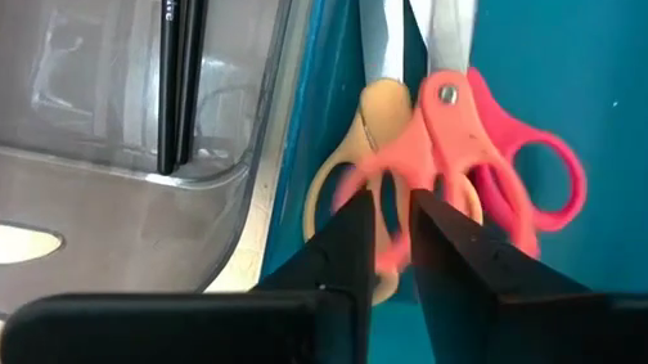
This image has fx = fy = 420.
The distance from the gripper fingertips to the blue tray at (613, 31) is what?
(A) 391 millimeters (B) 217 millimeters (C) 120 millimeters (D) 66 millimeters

(C)

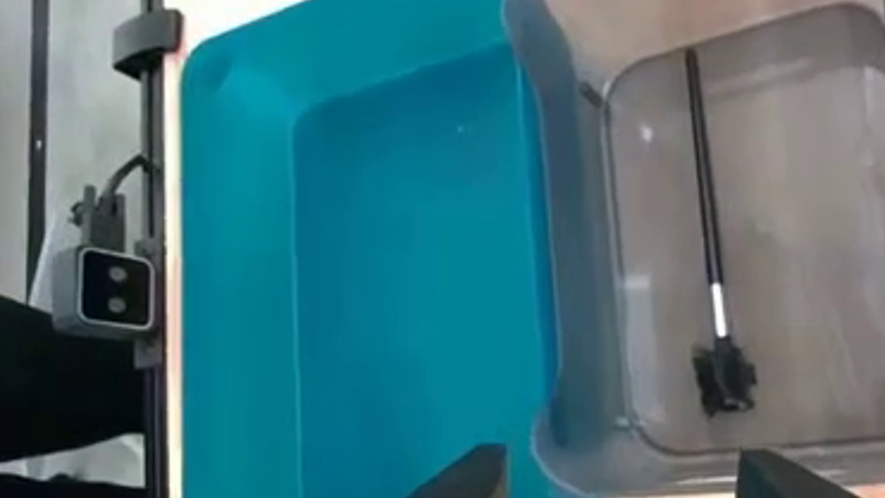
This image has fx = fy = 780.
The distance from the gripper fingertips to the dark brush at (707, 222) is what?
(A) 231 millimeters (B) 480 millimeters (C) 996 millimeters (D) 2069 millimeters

(A)

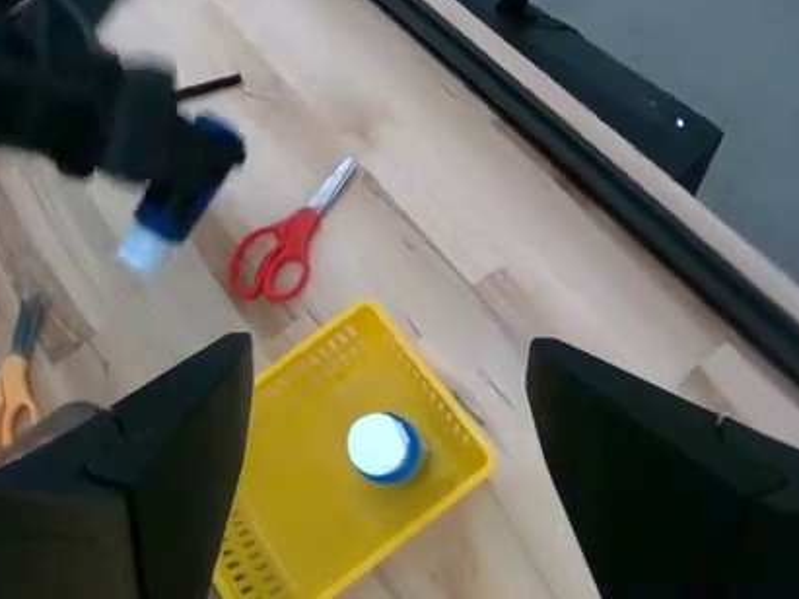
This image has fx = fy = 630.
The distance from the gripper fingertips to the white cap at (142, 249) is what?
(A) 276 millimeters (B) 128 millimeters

(A)

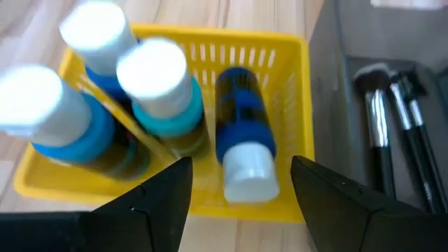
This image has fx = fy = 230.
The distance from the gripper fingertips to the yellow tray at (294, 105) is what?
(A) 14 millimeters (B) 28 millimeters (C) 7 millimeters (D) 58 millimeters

(D)

